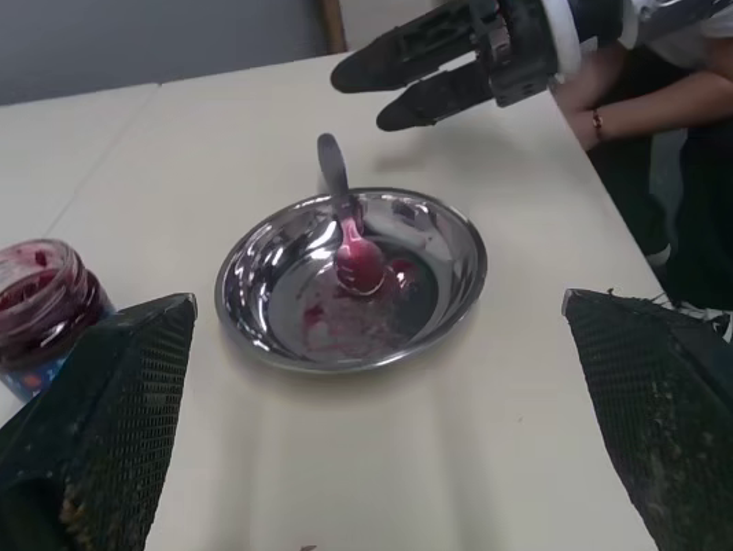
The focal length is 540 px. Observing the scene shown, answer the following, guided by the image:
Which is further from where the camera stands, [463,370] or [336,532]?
[463,370]

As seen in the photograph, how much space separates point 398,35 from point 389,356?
168 mm

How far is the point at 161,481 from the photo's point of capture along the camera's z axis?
0.083 meters

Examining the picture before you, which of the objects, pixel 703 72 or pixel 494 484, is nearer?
pixel 494 484

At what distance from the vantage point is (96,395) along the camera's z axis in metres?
0.063

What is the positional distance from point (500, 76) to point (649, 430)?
0.777 feet

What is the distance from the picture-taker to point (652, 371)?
0.077m

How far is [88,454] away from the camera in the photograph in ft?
0.195

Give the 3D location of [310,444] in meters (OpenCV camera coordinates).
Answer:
(-0.024, 0.073, 0.236)

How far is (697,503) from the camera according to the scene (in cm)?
7.0

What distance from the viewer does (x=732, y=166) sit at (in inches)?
34.79

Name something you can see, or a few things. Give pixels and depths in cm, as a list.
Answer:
- dish (449, 275): 28.6 cm
- open jar (22, 308): 20.7 cm

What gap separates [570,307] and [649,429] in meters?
0.029

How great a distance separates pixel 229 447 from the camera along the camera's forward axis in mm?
240

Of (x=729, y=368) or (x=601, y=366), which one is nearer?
(x=729, y=368)

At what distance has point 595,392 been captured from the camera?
0.095 metres

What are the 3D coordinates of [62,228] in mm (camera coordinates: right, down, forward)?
(-233, -36, 404)
